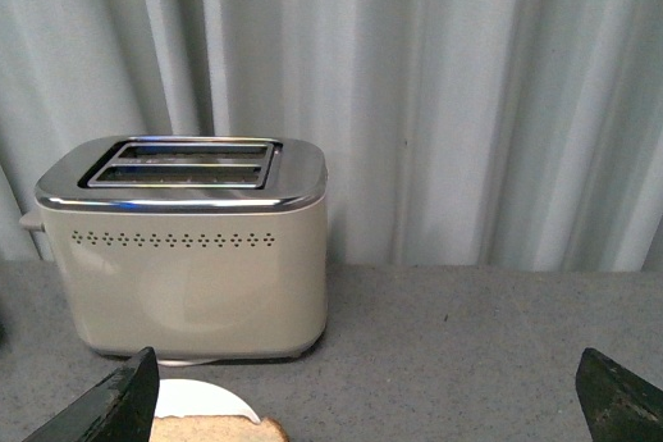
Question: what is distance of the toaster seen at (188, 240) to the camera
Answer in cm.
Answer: 41.9cm

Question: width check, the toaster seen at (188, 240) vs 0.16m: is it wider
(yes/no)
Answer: yes

